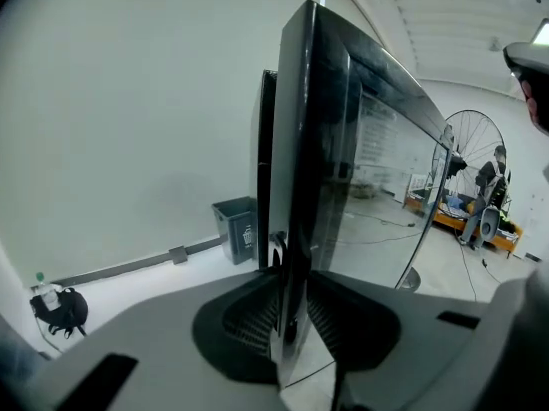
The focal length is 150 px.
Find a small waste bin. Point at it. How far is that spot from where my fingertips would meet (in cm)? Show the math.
Where the fingertips would meet: at (304, 268), depth: about 11.0 cm
Small waste bin: at (235, 231), depth: about 59.6 cm
Forward = object depth - fingertip depth = 59.6 - 11.0 = 48.6 cm
Right of the fingertips: about -25.4 cm
Down from the fingertips: about 8.0 cm
Total distance = sqrt(forward^2 + right^2 + down^2) = sqrt(48.6^2 + (-25.4)^2 + 8.0^2) = 55.4 cm
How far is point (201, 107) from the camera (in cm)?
47.2
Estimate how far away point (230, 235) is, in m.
0.586
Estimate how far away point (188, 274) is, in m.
0.571
